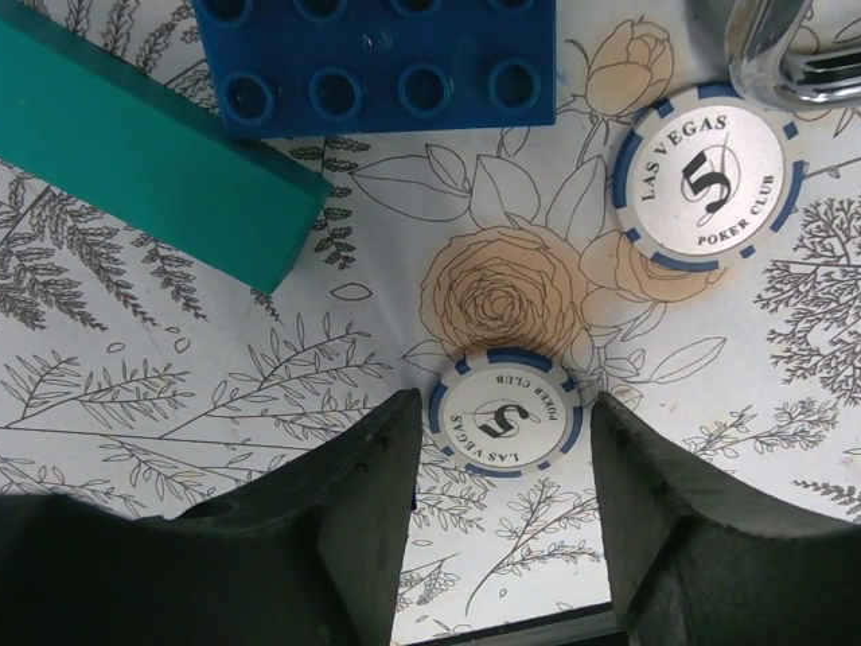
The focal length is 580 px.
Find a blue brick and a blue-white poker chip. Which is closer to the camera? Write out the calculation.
Blue brick: at (328, 66), depth ≈ 10.1 cm
Blue-white poker chip: at (506, 409), depth ≈ 14.9 cm
Comparison: 10.1 < 14.9
Answer: blue brick
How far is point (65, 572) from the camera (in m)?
0.036
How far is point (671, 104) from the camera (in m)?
0.114
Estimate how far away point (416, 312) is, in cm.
13.9
